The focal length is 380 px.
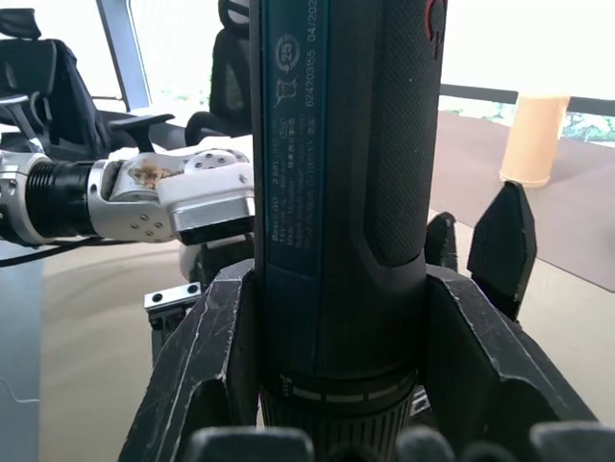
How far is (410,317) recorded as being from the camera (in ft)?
0.247

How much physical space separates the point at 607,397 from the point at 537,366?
224 mm

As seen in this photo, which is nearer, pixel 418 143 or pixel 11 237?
pixel 418 143

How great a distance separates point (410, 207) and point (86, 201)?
0.252m

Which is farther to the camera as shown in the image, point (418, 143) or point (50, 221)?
point (50, 221)

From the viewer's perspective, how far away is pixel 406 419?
8.4 centimetres

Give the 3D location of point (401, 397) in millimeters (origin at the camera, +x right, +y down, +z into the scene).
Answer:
(19, 35, 78)

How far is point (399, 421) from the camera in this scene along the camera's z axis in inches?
3.17

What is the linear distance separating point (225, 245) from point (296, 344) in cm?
12.0

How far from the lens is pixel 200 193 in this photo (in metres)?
0.169

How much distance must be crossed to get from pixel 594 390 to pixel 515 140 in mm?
350

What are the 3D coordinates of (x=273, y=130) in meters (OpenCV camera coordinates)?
(-0.006, -0.018, 0.066)

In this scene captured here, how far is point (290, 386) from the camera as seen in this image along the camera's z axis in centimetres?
7.7

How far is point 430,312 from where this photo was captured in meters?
0.080

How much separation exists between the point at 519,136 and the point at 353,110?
0.499 m

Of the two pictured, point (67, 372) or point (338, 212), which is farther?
point (67, 372)

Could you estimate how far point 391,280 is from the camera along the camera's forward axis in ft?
0.226

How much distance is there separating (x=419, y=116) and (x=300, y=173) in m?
0.023

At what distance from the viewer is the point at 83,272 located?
1.154 feet

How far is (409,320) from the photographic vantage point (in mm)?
75

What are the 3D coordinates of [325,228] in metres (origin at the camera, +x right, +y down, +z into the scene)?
(0.003, 0.000, 0.066)
